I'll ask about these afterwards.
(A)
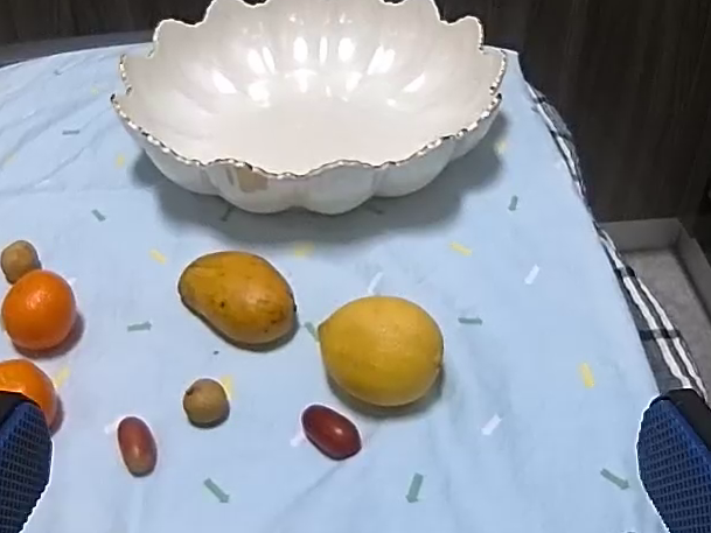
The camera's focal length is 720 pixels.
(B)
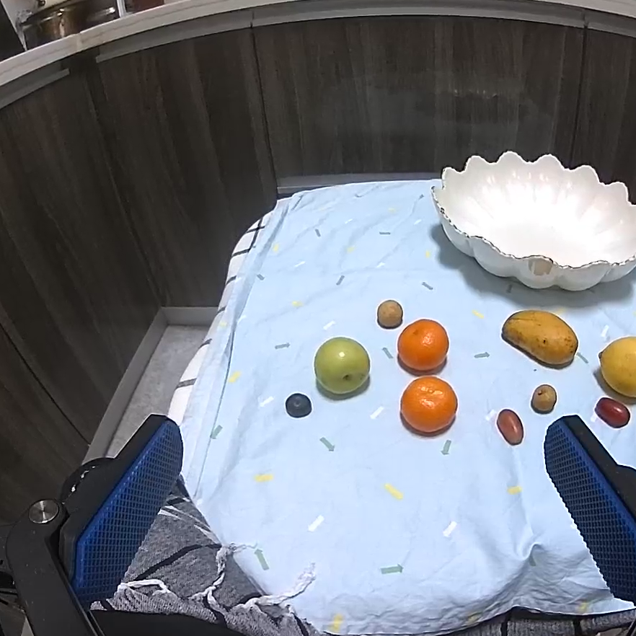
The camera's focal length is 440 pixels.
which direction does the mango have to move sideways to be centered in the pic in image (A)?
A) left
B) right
B
